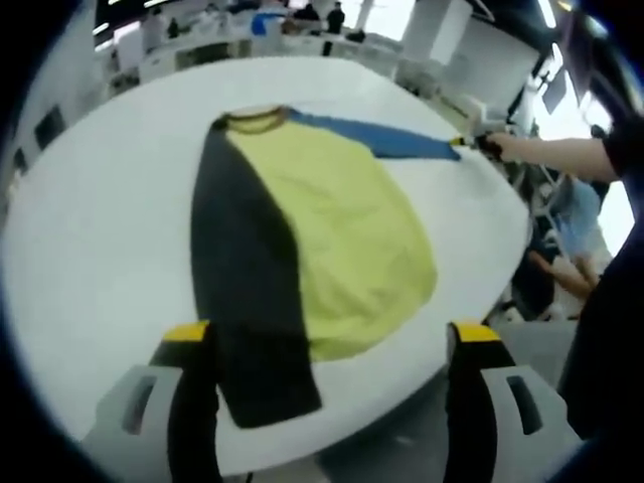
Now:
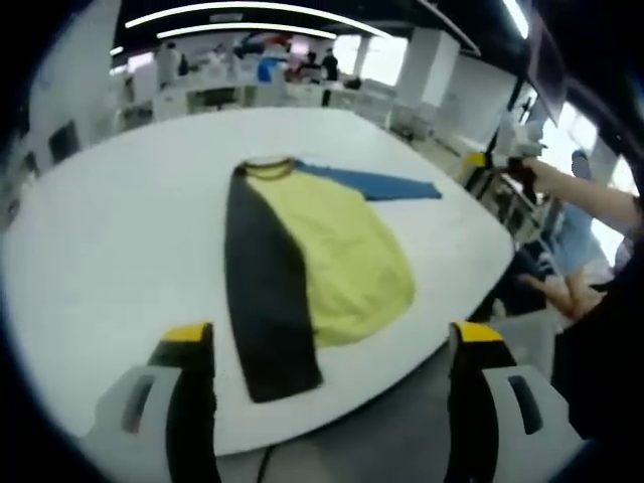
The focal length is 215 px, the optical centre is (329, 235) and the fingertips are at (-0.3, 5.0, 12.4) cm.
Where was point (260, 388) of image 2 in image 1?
[246, 412]
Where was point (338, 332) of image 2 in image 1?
[339, 341]
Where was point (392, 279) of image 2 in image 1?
[407, 263]
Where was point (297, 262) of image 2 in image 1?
[287, 244]
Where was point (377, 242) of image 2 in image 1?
[390, 210]
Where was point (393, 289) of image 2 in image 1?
[408, 277]
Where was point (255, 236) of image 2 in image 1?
[233, 207]
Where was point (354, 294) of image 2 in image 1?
[359, 287]
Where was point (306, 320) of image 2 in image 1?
[299, 327]
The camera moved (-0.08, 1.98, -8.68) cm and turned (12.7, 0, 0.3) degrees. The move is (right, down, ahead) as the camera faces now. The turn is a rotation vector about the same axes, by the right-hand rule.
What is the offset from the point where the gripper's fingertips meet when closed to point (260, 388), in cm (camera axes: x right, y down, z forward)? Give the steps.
Match in image 1: (246, 412)
Lens distortion: too large to triangulate
Estimated depth ≈ 18.3 cm
Right of the camera ≈ -7.7 cm
Down from the camera ≈ 16.9 cm
From the fingertips = (right, down, depth) - fingertips = (-7.7, 16.9, 18.3) - (-0.3, 5.0, 12.4) = (-7.4, 11.9, 5.9) cm
If I closed now, would that point be between the fingertips? no
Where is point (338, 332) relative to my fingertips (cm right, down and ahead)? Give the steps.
Match in image 1: (339, 341)
Lens distortion: small
With the camera's turn undone = (339, 341) rotated by (-12.7, 0, -0.3) degrees = (341, 409)
Disparity in y = 409 - 332 = 77 px
Pixels from centre = 409 - 235 = 174 px
Depth = (focal length · move down - pixels from centre · move ahead) / disparity = (215 · 1.98 - 174 · (-8.68)) / 77 = (425.7 - (-1510.32)) / 77 = 1936.02 / 77 = 25.1 cm
Right of the camera ≈ 1.1 cm
Down from the camera ≈ 12.2 cm
From the fingertips = (right, down, depth) - fingertips = (1.1, 12.2, 25.1) - (-0.3, 5.0, 12.4) = (1.4, 7.2, 12.7) cm
If I closed now, would that point be between the fingertips? no
